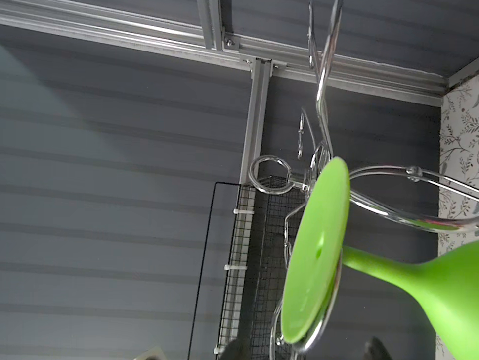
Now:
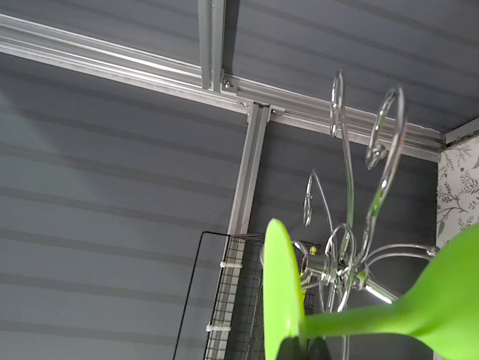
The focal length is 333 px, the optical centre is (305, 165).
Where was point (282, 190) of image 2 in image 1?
[288, 142]
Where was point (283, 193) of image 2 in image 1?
[289, 145]
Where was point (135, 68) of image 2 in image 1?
[142, 33]
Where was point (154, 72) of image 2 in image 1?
[160, 36]
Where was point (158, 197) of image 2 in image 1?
[173, 154]
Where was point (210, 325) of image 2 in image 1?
[228, 264]
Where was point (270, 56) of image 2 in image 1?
[267, 9]
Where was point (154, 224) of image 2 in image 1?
[172, 178]
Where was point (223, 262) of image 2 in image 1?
[236, 209]
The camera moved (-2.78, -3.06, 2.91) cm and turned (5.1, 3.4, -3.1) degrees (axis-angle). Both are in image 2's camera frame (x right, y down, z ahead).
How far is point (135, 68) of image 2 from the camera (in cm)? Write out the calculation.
Same point in image 1: (142, 33)
Lens distortion: small, but non-square pixels can throw off triangulation
Depth ≈ 57.8 cm
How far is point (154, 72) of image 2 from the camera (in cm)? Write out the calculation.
Same point in image 1: (160, 36)
Lens distortion: small, but non-square pixels can throw off triangulation
Depth ≈ 58.5 cm
